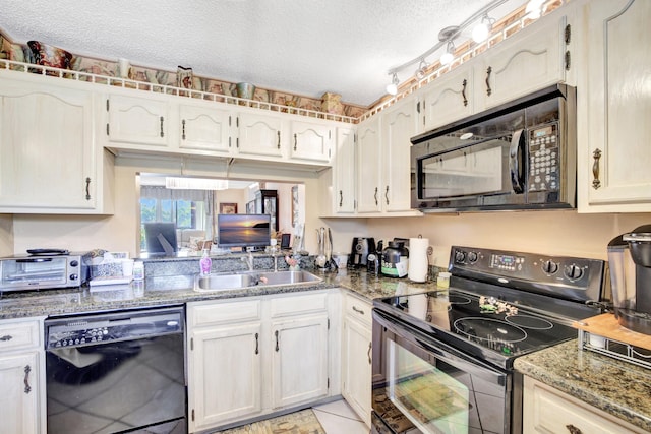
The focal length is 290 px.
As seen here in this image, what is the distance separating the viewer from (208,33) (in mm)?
1796

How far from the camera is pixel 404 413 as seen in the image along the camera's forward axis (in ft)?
4.55

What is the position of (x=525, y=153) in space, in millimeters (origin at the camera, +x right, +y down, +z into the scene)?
(814, -257, 1181)

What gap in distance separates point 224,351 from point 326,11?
2.06 m

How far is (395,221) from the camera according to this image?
101 inches

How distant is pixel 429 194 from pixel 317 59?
1.27 m

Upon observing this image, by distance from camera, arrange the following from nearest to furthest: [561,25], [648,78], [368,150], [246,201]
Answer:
[648,78] < [561,25] < [368,150] < [246,201]

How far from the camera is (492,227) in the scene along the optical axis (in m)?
1.74

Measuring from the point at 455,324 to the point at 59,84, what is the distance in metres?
2.49

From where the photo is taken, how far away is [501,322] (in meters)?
1.25

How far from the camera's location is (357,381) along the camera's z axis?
188cm

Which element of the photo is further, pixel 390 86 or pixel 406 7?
pixel 390 86

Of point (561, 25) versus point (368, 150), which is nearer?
point (561, 25)

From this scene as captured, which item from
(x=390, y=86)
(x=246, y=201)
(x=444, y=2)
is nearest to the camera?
(x=444, y=2)

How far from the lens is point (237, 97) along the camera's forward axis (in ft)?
7.66

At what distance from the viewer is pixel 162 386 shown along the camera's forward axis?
1634 millimetres

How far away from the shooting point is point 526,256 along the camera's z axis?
1.48 m

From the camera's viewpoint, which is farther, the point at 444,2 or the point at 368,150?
the point at 368,150

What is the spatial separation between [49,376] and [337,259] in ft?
6.29

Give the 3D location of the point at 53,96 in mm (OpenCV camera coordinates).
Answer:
(-1596, -710, 1701)

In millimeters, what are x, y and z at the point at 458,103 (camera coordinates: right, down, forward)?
(711, -611, 1555)

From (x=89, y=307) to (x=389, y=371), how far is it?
1576 millimetres

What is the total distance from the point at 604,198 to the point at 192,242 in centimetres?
532
